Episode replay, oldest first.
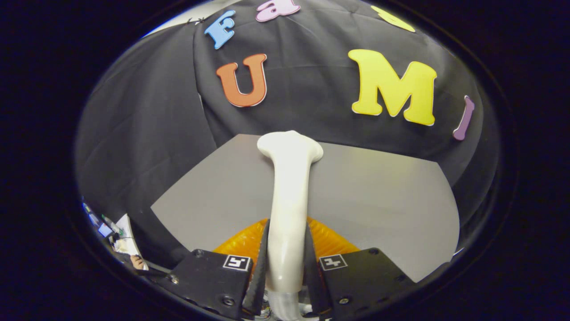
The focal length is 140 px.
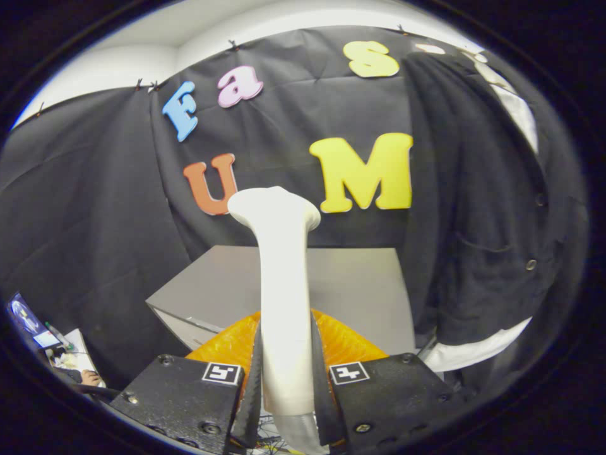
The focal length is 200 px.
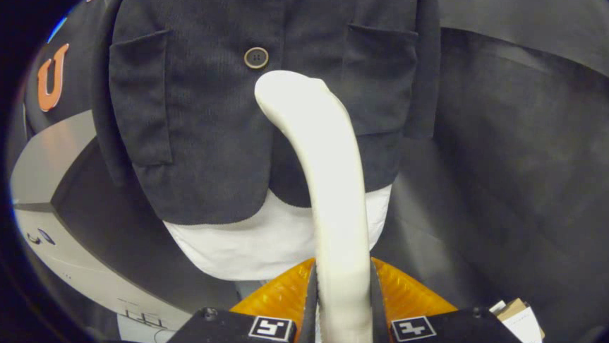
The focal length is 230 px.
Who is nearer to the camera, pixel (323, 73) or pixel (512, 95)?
pixel (323, 73)
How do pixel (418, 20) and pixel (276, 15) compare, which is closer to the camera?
pixel (276, 15)
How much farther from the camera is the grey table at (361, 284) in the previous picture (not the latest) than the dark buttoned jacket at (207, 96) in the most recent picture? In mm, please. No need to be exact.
200
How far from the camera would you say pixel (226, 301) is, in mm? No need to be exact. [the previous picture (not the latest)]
341
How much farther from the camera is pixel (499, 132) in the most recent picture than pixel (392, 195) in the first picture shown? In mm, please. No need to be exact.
162
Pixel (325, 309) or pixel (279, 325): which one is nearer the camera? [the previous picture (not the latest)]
pixel (279, 325)
